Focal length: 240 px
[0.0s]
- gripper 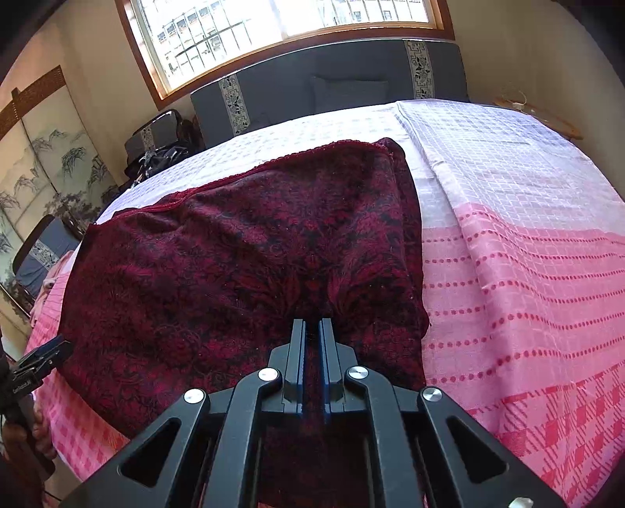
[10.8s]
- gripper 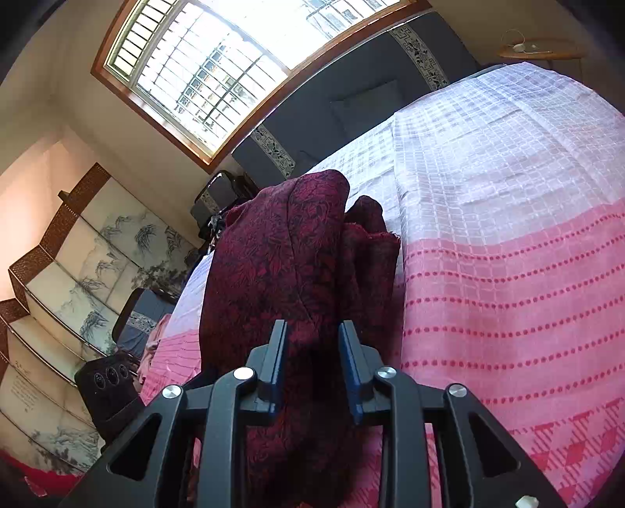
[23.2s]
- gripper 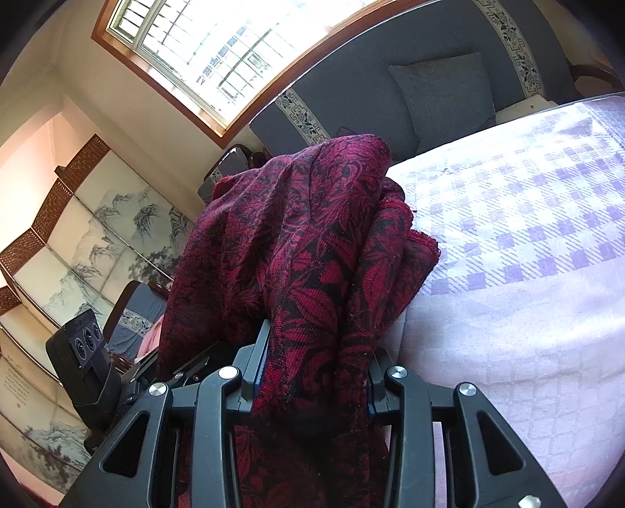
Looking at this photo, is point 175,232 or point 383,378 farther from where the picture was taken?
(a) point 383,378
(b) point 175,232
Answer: (b)
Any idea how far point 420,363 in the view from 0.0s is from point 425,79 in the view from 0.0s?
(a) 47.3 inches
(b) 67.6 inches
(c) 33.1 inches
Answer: (a)
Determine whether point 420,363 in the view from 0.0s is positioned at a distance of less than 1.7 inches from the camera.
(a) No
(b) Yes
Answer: (a)
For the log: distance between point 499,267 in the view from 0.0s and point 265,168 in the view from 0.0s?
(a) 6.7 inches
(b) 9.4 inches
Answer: (a)
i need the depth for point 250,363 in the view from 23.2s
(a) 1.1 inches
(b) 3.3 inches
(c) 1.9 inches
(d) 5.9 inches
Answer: (b)
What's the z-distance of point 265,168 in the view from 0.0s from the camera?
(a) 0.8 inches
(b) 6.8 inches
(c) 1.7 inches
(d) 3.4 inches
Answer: (b)
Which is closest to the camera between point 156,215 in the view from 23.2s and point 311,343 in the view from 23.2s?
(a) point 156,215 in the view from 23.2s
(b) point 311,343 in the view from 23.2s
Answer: (b)
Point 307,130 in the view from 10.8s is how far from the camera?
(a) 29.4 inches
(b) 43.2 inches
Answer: (b)
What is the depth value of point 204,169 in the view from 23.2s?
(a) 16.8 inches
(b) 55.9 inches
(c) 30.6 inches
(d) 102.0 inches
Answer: (b)
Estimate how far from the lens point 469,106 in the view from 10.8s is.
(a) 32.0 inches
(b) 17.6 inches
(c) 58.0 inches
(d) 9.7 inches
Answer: (d)
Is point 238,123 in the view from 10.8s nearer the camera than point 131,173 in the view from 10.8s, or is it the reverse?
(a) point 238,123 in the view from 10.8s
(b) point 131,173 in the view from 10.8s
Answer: (a)
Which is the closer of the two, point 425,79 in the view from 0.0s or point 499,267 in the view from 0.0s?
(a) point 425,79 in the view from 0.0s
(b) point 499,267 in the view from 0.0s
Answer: (b)
